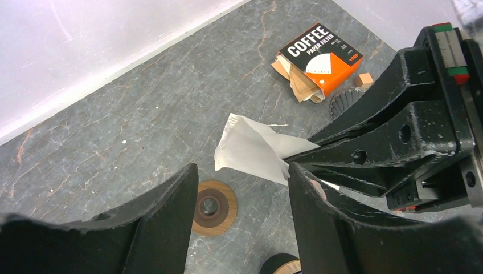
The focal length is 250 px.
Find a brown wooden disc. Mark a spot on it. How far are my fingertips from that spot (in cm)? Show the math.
Where the fingertips would meet: pixel (242, 168), depth: about 14.9 cm
Brown wooden disc: pixel (210, 225), depth: about 43.7 cm
Forward = object depth - fingertip depth = 43.7 - 14.9 = 28.8 cm
Right of the fingertips: about -6.0 cm
Down from the fingertips: about 13.7 cm
Total distance = sqrt(forward^2 + right^2 + down^2) = sqrt(28.8^2 + (-6.0)^2 + 13.7^2) = 32.5 cm
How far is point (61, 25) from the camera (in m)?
0.441
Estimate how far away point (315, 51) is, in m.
0.527
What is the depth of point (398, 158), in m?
0.106
